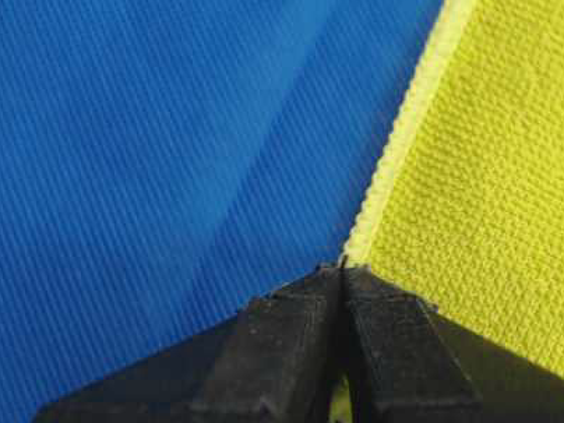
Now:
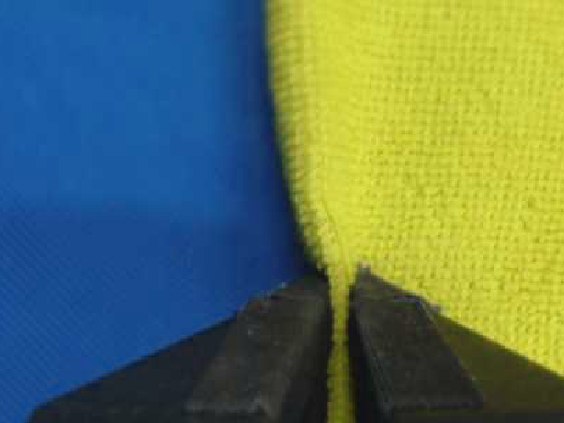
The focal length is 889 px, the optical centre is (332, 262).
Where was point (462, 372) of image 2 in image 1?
on the gripper
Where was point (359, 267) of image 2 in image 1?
moved
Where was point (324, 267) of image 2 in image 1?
moved
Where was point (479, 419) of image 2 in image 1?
on the gripper
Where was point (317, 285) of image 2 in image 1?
on the gripper
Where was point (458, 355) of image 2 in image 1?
on the gripper
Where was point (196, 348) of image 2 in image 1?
on the gripper
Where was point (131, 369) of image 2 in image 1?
on the gripper
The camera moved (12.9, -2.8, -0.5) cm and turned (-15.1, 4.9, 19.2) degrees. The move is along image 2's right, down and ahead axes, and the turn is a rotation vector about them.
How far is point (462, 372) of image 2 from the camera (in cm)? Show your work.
In image 1: it moves with the camera, so can't triangulate
Depth ≈ 10.2 cm
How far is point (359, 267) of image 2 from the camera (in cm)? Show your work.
In image 1: it moved, so can't triangulate
Depth ≈ 14.6 cm
